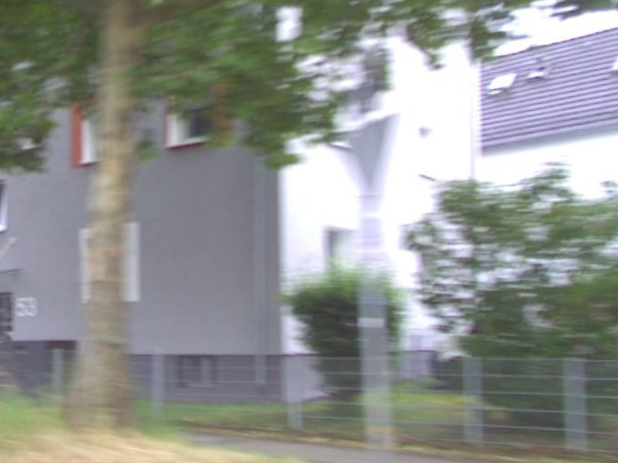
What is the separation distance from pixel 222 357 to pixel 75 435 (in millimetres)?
9282

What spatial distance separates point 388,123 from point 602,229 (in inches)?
187

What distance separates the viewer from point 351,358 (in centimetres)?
1391

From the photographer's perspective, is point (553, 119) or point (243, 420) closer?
point (243, 420)

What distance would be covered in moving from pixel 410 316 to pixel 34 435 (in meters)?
8.29

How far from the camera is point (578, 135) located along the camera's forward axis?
1134 inches

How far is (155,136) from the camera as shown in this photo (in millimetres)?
18062

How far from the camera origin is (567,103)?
30211 millimetres

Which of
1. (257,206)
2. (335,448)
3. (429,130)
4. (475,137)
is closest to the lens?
(335,448)

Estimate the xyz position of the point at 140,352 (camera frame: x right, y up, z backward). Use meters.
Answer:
(-3.33, -2.32, -17.83)

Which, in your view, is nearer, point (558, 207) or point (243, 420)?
point (558, 207)

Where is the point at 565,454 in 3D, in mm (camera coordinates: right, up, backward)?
(2887, -2528, -11225)

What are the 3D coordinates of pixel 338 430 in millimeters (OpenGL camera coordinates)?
(380, -2691, -12892)

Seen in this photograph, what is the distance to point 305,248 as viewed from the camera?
17049 millimetres

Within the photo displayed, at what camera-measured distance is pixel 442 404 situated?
50.3 ft

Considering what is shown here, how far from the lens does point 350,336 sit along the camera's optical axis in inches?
547

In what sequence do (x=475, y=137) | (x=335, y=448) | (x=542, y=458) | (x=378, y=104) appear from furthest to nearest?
(x=475, y=137) → (x=335, y=448) → (x=542, y=458) → (x=378, y=104)

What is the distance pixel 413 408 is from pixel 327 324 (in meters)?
2.16

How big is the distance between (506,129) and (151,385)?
54.7 ft

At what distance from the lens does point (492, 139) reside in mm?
30345

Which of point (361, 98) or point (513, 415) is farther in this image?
point (513, 415)

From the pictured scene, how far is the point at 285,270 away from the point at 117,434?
8863mm

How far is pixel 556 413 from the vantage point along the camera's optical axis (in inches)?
465
